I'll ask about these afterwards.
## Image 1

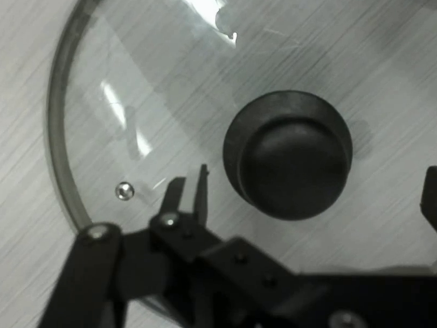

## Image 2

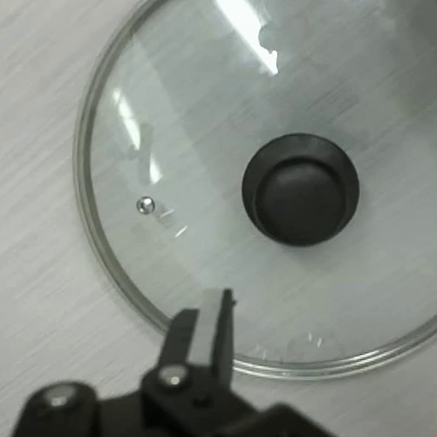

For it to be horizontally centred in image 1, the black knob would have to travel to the left.
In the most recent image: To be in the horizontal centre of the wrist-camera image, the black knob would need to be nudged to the left.
